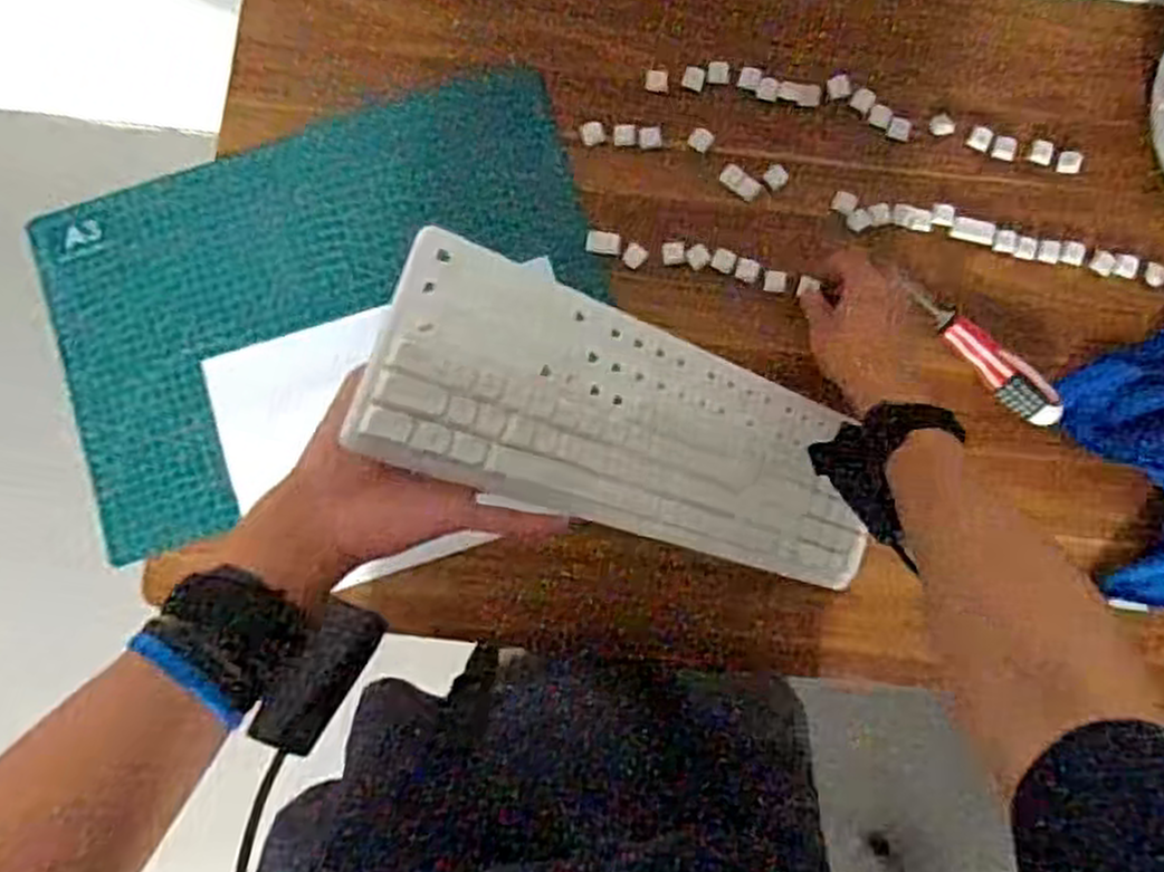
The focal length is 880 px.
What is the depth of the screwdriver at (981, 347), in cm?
72.7
